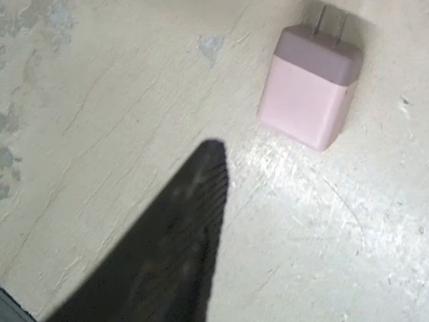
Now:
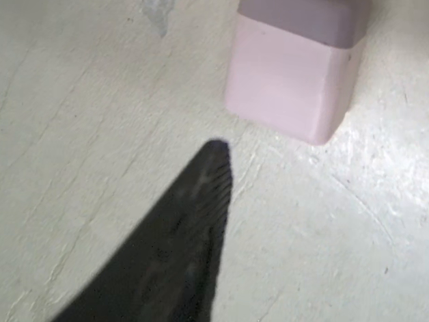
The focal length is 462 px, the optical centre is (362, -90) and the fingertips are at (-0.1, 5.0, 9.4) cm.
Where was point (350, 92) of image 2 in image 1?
[344, 119]
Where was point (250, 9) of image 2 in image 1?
[283, 53]
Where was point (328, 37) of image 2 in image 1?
[336, 78]
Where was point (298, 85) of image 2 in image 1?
[311, 110]
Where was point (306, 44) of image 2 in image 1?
[320, 81]
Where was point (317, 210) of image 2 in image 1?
[311, 205]
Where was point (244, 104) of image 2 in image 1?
[272, 119]
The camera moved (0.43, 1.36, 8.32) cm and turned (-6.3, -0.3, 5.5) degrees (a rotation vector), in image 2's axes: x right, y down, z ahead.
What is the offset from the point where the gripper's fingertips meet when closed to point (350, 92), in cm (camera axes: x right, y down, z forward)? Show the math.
Match in image 1: (344, 119)
Lens distortion: small, but non-square pixels can throw off triangulation
Depth by eye ~ 16.2 cm
Right of the camera ~ -0.4 cm
Down from the camera ~ 6.0 cm
From the fingertips = (right, down, depth) - fingertips = (-0.4, 6.0, 16.2) - (-0.1, 5.0, 9.4) = (-0.3, 1.0, 6.8) cm
If I closed now, would that point be between the fingertips? no
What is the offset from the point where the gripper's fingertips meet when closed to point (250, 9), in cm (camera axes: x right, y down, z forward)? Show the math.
Match in image 1: (283, 53)
Lens distortion: small
Without the rotation = (283, 53) rotated by (6.3, 0.3, -5.5) degrees = (299, 5)
Disparity in x = 299 - 250 = 49 px
Pixels from centre = 299 - 362 = -63 px
Depth = (focal length * move right - pixels from centre * move ahead) / disparity = (462 * 0.43 - (-63) * 8.32) / 49 = (198.66 - (-524.16)) / 49 = 722.82 / 49 = 14.8 cm
Right of the camera ~ -3.6 cm
Down from the camera ~ 2.9 cm
From the fingertips = (right, down, depth) - fingertips = (-3.6, 2.9, 14.8) - (-0.1, 5.0, 9.4) = (-3.5, -2.1, 5.4) cm
If I closed now, would that point be between the fingertips? no
